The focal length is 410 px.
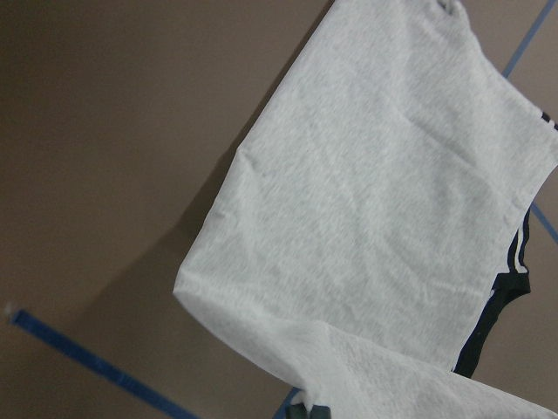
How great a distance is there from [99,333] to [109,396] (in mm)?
50

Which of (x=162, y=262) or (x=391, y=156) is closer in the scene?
(x=162, y=262)

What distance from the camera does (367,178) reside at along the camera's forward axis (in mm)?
386

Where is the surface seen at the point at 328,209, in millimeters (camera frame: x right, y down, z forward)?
(44, -2, 367)

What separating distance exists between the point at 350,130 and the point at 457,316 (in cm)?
23.7

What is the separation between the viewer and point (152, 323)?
32.0 centimetres

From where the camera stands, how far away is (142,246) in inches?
12.45

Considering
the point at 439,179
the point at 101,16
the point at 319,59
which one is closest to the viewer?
the point at 101,16

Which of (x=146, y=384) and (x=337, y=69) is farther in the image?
(x=337, y=69)

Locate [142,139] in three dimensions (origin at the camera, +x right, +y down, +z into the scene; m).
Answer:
(-0.106, -0.056, 0.314)

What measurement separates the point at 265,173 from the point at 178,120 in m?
0.08

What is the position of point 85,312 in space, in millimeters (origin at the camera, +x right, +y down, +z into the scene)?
(-145, 75, 302)

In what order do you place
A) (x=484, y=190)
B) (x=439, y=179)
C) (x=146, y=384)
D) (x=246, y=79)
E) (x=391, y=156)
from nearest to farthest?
(x=146, y=384), (x=246, y=79), (x=391, y=156), (x=439, y=179), (x=484, y=190)

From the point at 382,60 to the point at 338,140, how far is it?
3.80 inches

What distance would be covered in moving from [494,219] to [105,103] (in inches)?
16.60

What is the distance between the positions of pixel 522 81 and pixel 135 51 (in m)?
0.44

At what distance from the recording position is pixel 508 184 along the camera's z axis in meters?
0.47

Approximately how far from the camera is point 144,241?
0.32 m

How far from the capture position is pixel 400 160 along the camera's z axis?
40.7 cm

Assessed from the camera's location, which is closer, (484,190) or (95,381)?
(95,381)

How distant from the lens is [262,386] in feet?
1.18

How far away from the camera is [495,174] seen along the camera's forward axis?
46.4 centimetres

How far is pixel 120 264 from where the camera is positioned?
1.019 feet
